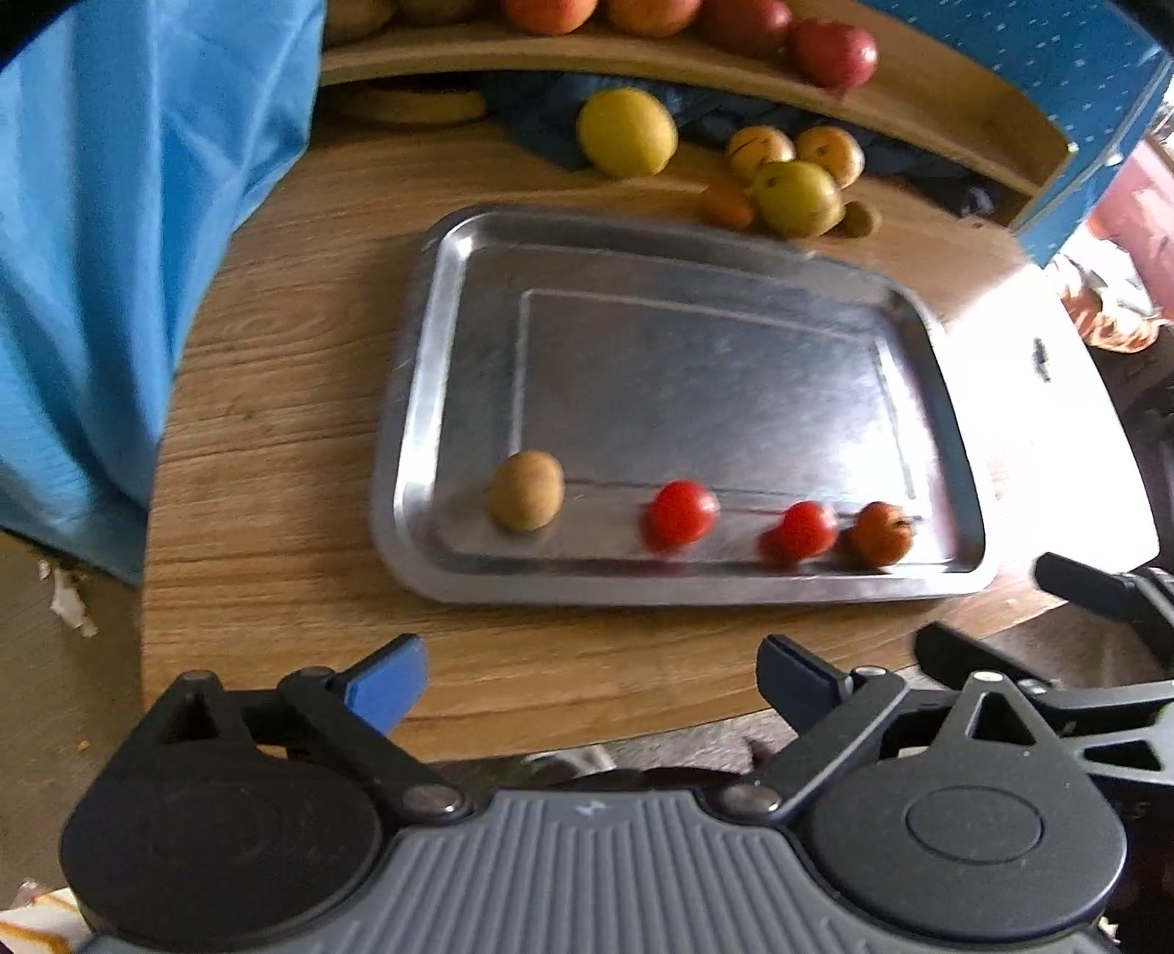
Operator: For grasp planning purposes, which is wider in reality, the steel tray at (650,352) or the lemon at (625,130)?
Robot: the steel tray
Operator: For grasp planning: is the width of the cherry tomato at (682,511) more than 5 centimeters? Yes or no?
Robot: no
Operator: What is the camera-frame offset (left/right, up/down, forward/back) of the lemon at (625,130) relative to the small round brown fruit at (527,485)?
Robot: right by 4.2 centimeters, up by 20.6 centimeters and forward by 6.2 centimeters
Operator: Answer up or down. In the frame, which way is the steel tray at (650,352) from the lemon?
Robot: down
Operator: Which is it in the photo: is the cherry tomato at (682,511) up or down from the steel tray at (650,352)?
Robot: down
